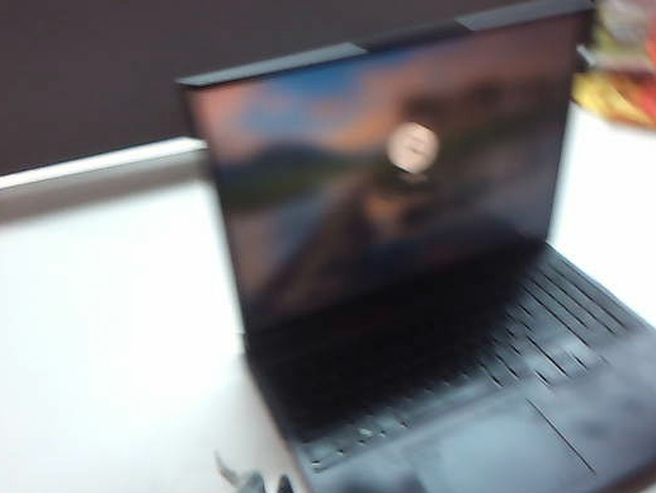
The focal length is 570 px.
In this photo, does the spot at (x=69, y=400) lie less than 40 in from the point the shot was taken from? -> yes
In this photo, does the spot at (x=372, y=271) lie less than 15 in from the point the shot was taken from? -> no
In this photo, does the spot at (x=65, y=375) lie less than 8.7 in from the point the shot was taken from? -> no
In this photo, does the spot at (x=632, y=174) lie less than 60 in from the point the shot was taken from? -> yes
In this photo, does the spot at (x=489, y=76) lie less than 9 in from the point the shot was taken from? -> no
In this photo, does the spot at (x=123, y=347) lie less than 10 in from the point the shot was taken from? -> no
